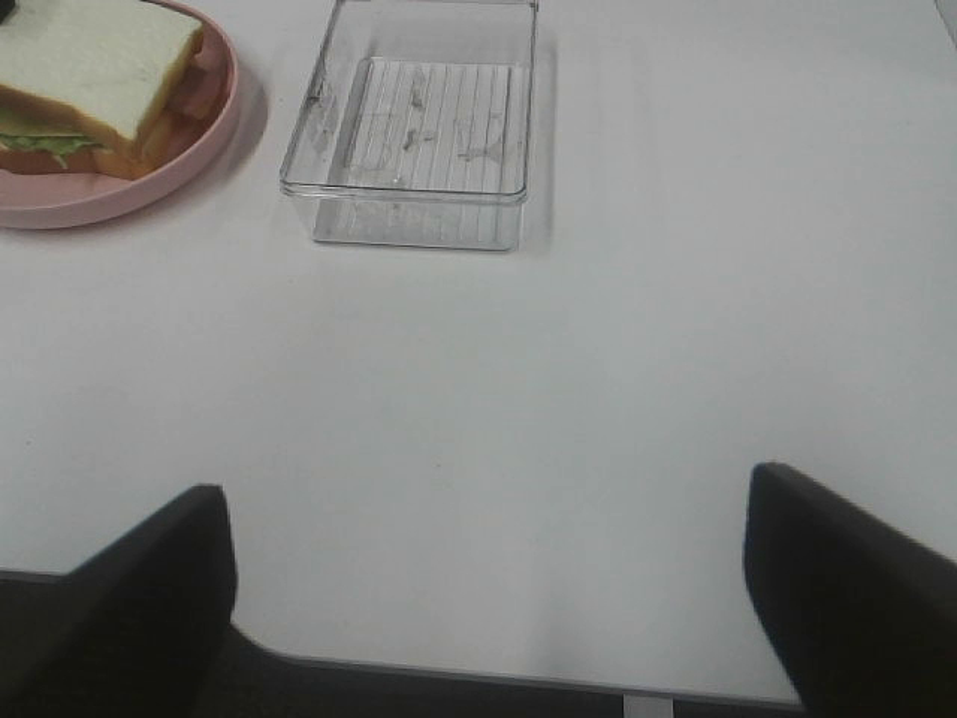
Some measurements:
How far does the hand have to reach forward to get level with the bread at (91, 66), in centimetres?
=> 38.2 cm
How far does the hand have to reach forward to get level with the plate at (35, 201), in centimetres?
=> 34.3 cm
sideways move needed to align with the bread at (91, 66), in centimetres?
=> 22.4 cm left
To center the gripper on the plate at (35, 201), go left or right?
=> left
